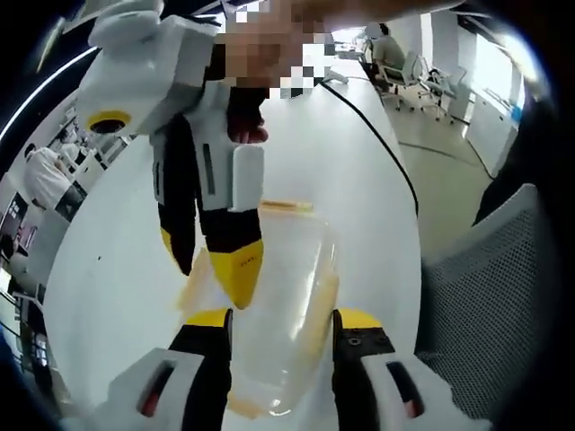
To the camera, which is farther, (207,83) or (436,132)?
(436,132)

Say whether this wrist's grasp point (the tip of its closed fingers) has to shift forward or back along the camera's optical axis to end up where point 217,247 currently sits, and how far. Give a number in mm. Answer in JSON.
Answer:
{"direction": "back", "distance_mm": 21}

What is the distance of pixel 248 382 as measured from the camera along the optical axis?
0.483ft

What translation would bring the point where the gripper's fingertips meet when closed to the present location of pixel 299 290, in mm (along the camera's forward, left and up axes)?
(78, -18, -26)

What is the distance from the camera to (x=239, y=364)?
16.1 cm

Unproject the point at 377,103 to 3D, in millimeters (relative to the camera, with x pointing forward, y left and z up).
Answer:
(457, -288, 367)

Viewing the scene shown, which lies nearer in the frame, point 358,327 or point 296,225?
point 358,327

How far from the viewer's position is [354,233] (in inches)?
9.13

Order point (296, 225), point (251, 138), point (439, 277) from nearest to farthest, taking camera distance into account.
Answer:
point (251, 138)
point (439, 277)
point (296, 225)

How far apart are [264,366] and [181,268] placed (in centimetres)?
13.2

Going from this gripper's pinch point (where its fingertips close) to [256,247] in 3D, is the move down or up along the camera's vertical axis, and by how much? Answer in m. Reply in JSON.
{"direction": "up", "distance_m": 0.035}

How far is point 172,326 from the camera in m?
0.192

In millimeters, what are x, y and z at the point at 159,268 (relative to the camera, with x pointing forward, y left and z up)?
(247, 199, -75)

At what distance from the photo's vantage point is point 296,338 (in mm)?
171

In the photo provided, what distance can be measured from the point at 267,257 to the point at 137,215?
338 mm

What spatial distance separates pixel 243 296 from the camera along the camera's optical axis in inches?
4.66

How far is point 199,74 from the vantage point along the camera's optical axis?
6.2 centimetres

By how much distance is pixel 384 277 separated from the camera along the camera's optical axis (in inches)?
7.56

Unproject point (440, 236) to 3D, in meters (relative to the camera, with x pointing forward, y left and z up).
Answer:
(1.020, -1.109, -0.107)

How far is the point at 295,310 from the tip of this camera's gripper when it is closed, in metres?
0.081

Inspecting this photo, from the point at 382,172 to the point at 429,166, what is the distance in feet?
5.591

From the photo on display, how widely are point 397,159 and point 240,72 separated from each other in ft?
1.067

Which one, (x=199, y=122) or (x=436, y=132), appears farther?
(x=436, y=132)

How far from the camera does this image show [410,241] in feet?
0.686

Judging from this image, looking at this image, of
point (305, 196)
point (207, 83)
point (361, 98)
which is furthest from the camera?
point (361, 98)

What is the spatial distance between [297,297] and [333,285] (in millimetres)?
42

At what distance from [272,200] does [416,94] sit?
4.192 metres
